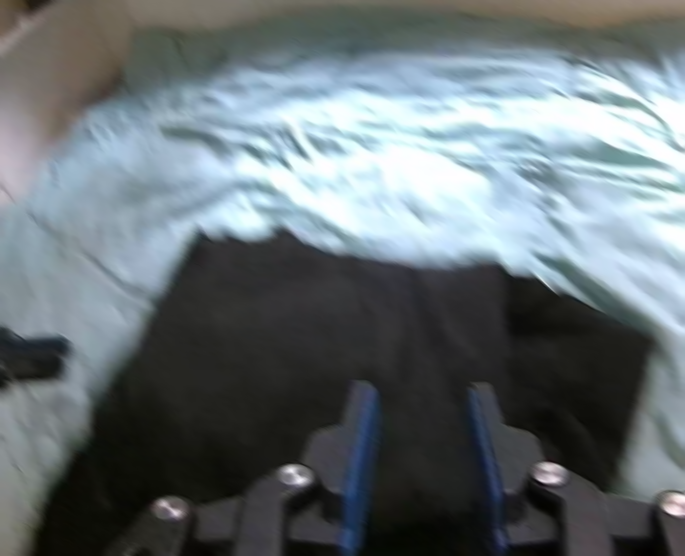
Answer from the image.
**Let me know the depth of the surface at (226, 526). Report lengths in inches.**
2.9in

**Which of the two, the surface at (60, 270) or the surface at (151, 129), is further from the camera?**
the surface at (151, 129)

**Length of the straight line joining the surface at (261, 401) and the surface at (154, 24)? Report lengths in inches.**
42.8in

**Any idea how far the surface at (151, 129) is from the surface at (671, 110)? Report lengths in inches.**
34.1in

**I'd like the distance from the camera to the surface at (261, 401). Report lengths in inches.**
13.8in

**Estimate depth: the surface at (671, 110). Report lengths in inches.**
15.4in

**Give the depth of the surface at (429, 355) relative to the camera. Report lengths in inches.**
12.5in

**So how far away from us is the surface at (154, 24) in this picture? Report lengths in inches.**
36.8in

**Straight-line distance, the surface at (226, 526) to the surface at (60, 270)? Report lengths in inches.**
25.4in

